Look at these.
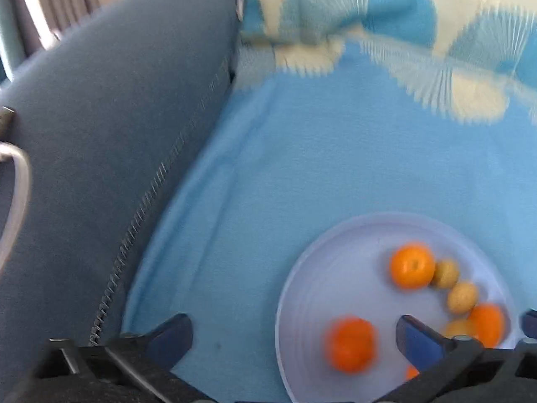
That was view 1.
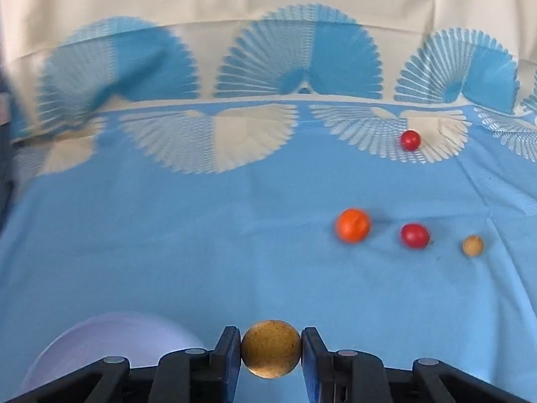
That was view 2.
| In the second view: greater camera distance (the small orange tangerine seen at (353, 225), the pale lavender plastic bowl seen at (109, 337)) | the small orange tangerine |
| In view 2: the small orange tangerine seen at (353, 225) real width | 4 cm |
